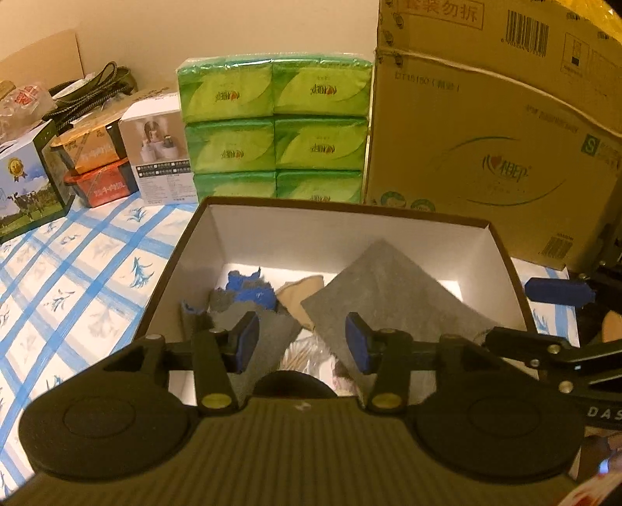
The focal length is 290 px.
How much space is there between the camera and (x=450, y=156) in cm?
33.9

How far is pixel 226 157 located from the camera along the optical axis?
1.330 feet

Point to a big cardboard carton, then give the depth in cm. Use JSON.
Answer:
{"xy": [486, 156], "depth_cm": 31.4}

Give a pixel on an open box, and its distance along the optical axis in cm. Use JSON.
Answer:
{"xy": [501, 249], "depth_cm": 26.8}

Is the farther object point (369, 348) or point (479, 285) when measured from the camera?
point (479, 285)

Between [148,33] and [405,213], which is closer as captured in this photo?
[405,213]

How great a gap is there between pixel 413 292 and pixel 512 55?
0.298m

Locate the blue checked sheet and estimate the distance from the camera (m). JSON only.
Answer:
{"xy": [58, 291], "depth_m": 0.352}

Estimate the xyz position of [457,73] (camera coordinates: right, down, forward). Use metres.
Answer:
(0.182, -0.204, 0.260)

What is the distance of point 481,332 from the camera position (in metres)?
0.188

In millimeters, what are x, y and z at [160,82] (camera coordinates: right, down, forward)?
(-608, -702, 987)

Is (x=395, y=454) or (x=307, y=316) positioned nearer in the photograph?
(x=395, y=454)

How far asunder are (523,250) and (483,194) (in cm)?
14.0

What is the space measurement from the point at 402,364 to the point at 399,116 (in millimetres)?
339

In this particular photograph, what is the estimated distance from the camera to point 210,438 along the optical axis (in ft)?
0.153

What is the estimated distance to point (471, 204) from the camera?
0.374 m

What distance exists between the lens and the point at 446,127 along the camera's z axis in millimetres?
314

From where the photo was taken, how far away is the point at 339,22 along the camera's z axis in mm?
667

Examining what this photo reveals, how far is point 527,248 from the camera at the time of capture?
14.80 inches

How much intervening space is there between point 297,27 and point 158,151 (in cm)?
63.9
